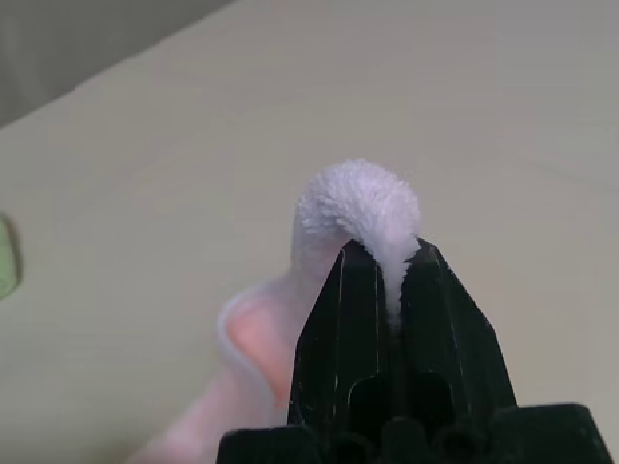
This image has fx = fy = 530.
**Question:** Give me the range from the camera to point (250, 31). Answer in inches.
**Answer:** 29.0 in

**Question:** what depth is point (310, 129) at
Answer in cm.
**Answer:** 53.3 cm

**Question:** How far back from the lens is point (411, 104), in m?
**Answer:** 0.549 m

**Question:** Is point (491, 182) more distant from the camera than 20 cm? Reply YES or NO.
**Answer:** YES

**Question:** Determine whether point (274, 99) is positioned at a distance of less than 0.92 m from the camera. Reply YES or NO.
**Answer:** YES

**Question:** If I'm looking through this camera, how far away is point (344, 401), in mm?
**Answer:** 77 mm

